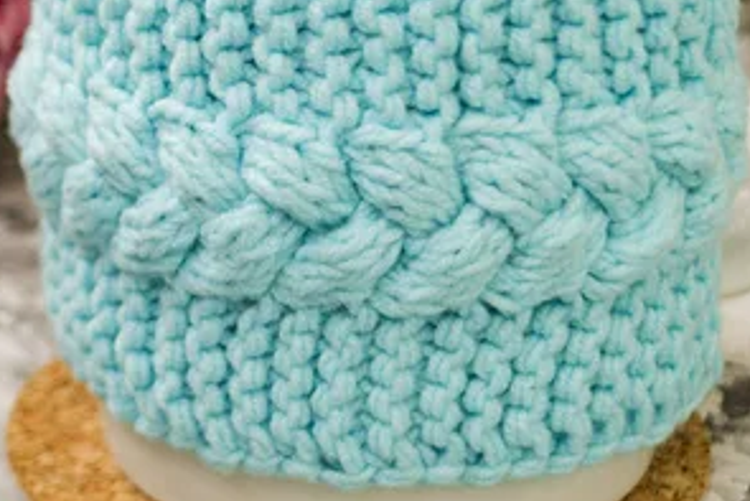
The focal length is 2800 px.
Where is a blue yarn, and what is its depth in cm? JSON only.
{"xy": [387, 164], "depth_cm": 36.2}
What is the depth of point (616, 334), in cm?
37.7
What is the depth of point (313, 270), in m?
0.367
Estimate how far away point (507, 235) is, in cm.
36.5
